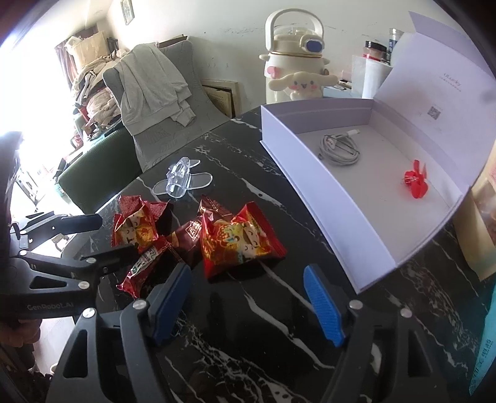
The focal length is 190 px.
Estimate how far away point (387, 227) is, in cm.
15.9
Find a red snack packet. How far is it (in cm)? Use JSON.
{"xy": [136, 276], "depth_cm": 14.0}
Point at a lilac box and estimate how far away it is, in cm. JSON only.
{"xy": [398, 123], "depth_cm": 20.8}
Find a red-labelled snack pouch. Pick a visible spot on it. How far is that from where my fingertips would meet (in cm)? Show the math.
Where the fingertips would meet: at (248, 267), depth ≈ 12.9 cm
Red-labelled snack pouch: at (245, 238), depth ≈ 14.1 cm
Forward = object depth − fingertip depth = 14.1 − 12.9 = 1.2 cm
Right of the fingertips ≈ -0.2 cm
Down from the fingertips ≈ -1.9 cm
Total distance = √(forward² + right² + down²) = √(1.2² + (-0.2)² + (-1.9)²) = 2.3 cm
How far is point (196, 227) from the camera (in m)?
0.167
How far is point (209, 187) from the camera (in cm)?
21.5
